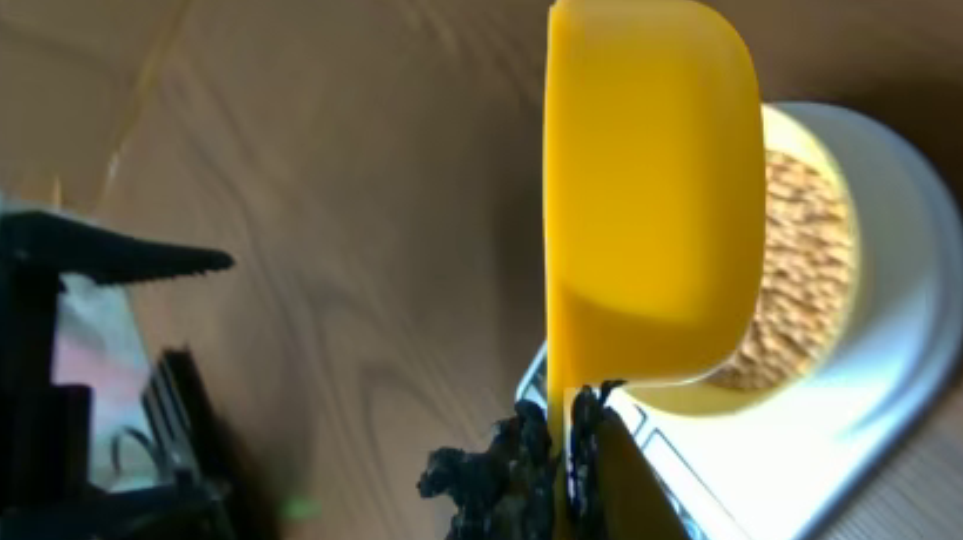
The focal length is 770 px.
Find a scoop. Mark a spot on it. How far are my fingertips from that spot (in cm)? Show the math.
Where the fingertips would meet: pixel (538, 484), depth ≈ 9.5 cm
Scoop: pixel (654, 163), depth ≈ 10.1 cm
Ahead = object depth − fingertip depth = 10.1 − 9.5 = 0.6 cm
Right of the fingertips ≈ 1.5 cm
Down from the fingertips ≈ -4.0 cm
Distance = √(ahead² + right² + down²) = √(0.6² + 1.5² + (-4.0)²) = 4.3 cm
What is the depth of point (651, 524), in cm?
6.5
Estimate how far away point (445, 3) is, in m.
0.55
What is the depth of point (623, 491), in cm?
7.0
